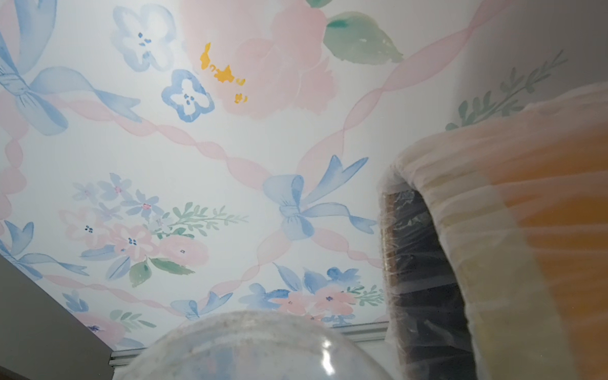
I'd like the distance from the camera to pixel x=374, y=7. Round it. Looks like 37 centimeters.
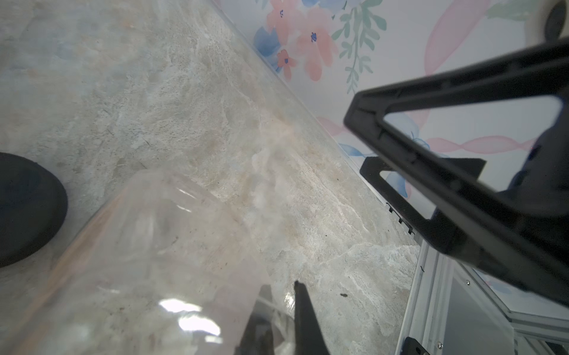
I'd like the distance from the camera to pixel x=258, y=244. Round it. Looks like 24 centimeters.
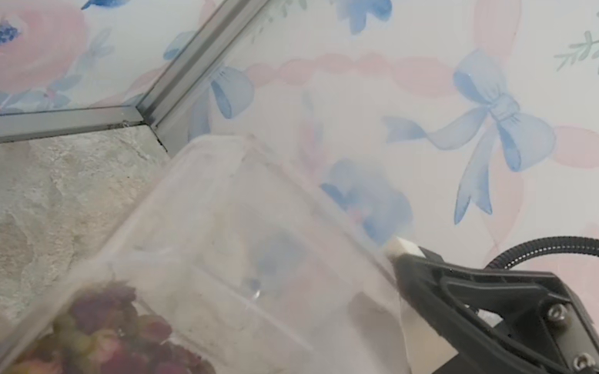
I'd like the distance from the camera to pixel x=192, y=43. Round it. Looks like 70 centimeters.
